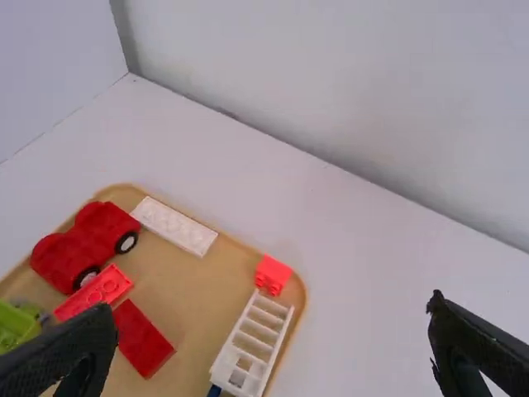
| fingertips to the wooden tray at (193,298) | 25.0 centimeters |
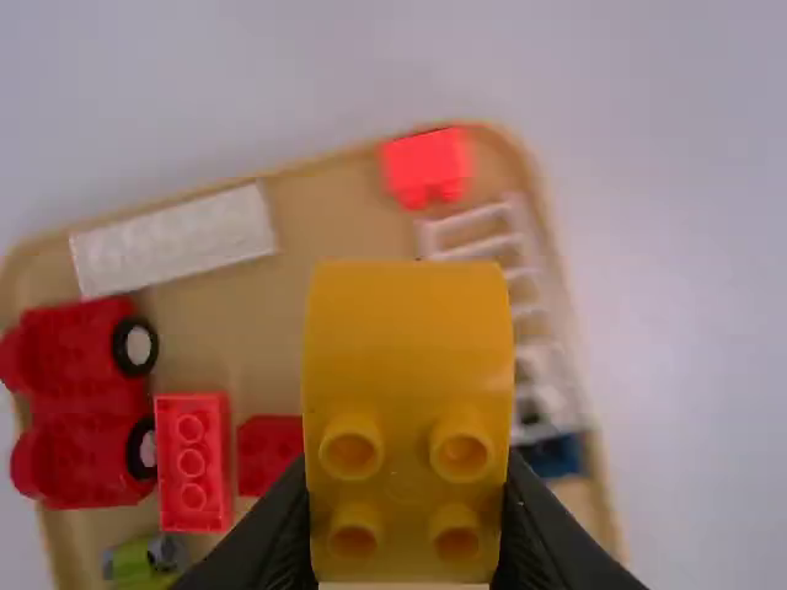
| fingertips to the red toy vehicle at (80,359) | 18.1 centimeters |
